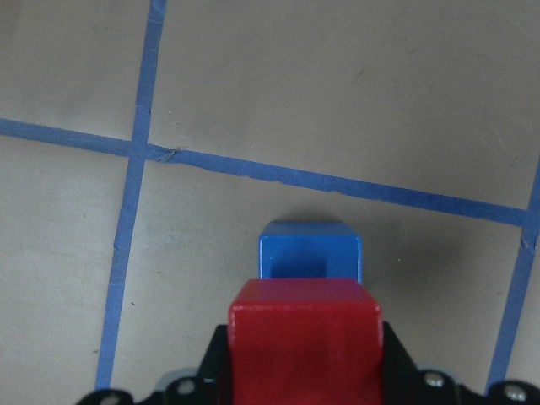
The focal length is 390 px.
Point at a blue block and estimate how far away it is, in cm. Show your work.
Location: (310, 254)
Opposite edges: (258, 252), (362, 252)
Span in the image = 362 - 258 = 104 px
Actual span ≈ 4.9 cm
Distance = focal length · actual span / span in the image = 390 · 4.9 / 104 = 18.4 cm
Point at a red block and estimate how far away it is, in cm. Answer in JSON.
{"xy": [305, 338], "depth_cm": 12.9}
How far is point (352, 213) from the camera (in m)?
0.233
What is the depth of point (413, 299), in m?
0.235
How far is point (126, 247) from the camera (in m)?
0.243
